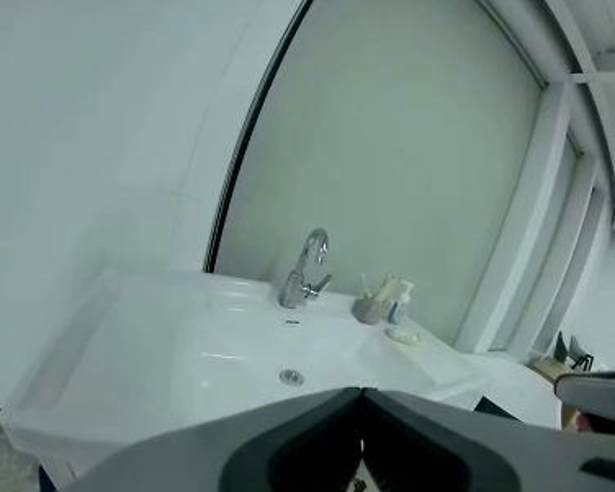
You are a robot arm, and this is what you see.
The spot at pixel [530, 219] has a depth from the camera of 1192 millimeters.
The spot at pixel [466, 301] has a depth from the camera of 1399 millimeters.
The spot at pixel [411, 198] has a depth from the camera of 1047 millimeters.
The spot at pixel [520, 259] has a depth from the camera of 1242 millimeters.
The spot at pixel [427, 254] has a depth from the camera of 1165 millimeters.
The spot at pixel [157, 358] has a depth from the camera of 396 millimeters.
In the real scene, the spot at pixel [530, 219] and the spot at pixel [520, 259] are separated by 272 millimeters, point to point.
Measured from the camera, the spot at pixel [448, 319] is 1373 millimeters away.
